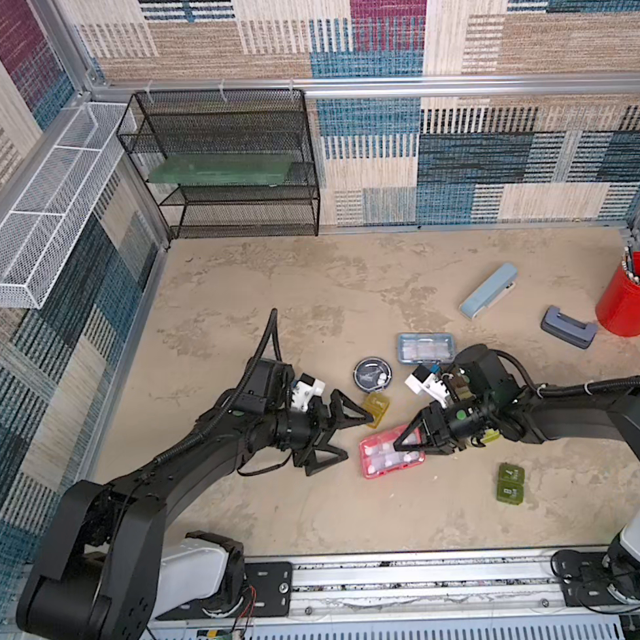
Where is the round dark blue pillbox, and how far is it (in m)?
(372, 374), 0.972 m
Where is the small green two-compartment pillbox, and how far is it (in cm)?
(509, 489), 82.1 cm
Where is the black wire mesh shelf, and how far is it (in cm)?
(231, 163), 110.0 cm
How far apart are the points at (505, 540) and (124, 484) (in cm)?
59.0
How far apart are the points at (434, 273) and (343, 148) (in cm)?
34.9
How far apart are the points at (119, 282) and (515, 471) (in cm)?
88.8
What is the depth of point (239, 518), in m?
0.820
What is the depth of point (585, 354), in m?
1.005
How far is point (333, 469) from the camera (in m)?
0.842
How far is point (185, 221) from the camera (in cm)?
114.6
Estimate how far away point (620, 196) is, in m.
1.221
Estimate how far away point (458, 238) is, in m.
1.226
